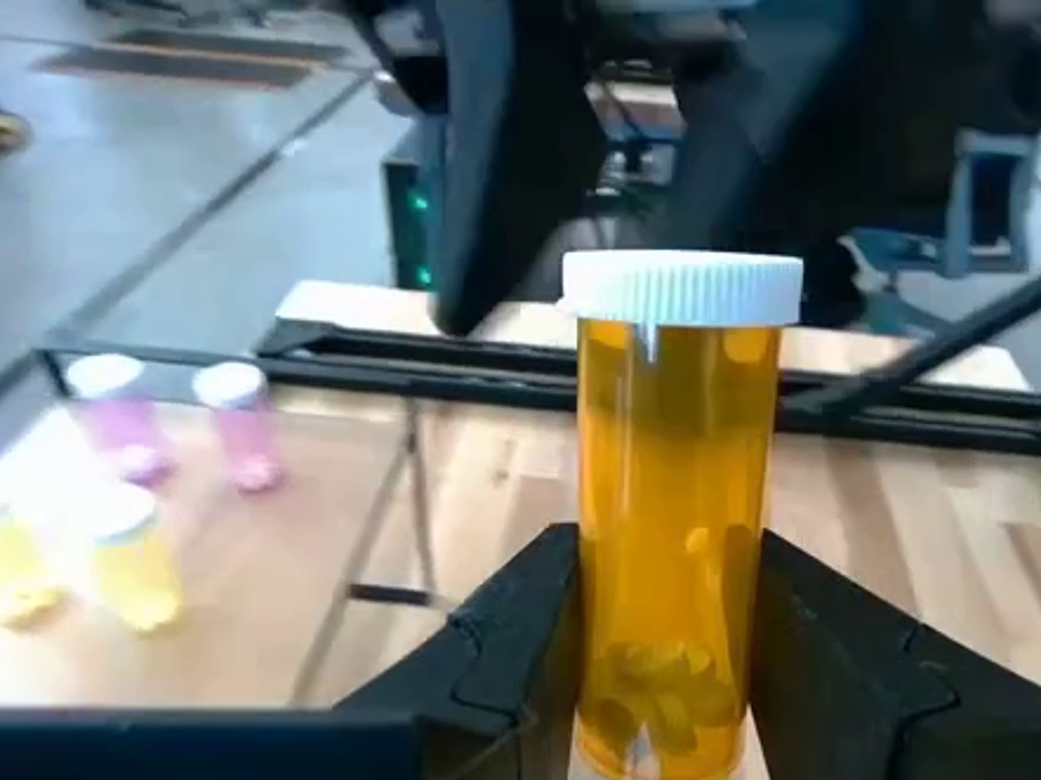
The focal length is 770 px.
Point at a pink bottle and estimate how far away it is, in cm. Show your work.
Location: (227, 385)
Endpoints: (221, 367), (272, 486)
Span in the image = sqrt((272 - 221)**2 + (486 - 367)**2) = 129 px
Actual span ~ 6.4 cm
Depth = focal length * actual span / span in the image = 770 * 6.4 / 129 = 38.2 cm
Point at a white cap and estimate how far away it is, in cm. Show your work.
Location: (639, 286)
Endpoints: (564, 282), (800, 294)
Span in the image = sqrt((800 - 564)**2 + (294 - 282)**2) = 236 px
Actual span ~ 2.6 cm
Depth = focal length * actual span / span in the image = 770 * 2.6 / 236 = 8.5 cm
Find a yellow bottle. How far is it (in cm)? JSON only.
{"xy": [681, 314], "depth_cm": 8.1}
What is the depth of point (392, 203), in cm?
212.1
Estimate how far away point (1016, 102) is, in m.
0.158
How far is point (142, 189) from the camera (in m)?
3.037
